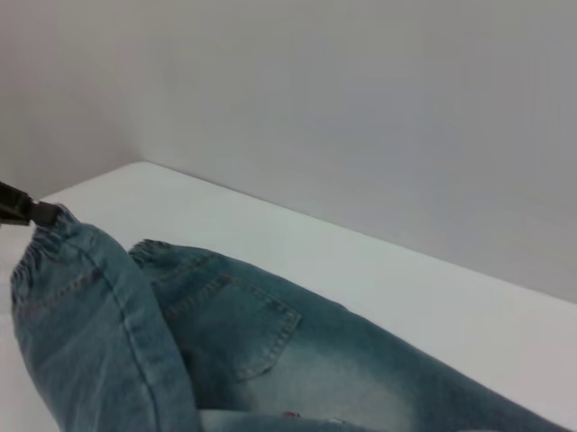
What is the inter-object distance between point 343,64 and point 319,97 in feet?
0.171

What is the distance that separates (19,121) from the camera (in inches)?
47.62

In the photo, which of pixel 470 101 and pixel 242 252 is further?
pixel 242 252

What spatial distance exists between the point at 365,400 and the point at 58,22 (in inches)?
31.55

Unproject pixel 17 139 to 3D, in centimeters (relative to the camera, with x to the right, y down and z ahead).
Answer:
(-61.5, -17.2, 122.4)

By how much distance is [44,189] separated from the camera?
1.200m

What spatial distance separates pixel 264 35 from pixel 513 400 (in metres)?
0.405

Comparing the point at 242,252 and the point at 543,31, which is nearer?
the point at 543,31

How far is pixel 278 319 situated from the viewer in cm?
46.1

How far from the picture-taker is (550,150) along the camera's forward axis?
0.400m

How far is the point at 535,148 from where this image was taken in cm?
40.8

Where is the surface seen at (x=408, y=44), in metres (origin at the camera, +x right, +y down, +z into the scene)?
(0.092, -0.140, 0.445)

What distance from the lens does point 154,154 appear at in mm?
871

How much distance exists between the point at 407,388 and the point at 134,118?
25.09 inches

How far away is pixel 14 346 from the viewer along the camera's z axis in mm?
523

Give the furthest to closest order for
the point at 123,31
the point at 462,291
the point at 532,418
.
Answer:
the point at 123,31, the point at 462,291, the point at 532,418

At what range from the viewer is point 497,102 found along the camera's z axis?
1.354 ft

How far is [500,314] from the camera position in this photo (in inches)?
17.70

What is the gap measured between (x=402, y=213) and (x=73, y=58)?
0.660 m

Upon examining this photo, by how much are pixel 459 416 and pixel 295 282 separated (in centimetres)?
21.9

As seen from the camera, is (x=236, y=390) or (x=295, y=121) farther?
(x=295, y=121)

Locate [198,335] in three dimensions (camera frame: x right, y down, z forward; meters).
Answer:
(-0.081, 0.100, 0.462)

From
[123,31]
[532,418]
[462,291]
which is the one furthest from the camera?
[123,31]
